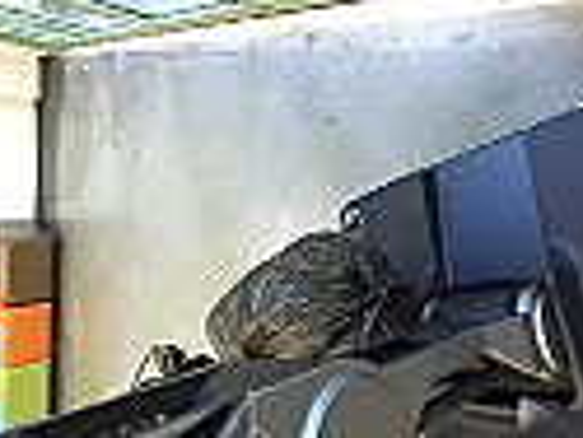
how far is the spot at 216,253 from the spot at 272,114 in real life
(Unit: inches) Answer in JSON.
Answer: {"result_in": 25.1}
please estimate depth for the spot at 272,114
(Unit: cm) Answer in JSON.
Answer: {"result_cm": 144.2}
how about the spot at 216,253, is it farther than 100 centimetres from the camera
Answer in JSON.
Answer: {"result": true}
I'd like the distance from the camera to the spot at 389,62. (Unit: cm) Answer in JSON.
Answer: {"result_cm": 105.9}
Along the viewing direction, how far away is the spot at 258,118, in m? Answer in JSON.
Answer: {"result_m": 1.505}
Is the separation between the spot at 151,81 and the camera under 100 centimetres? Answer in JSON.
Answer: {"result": false}
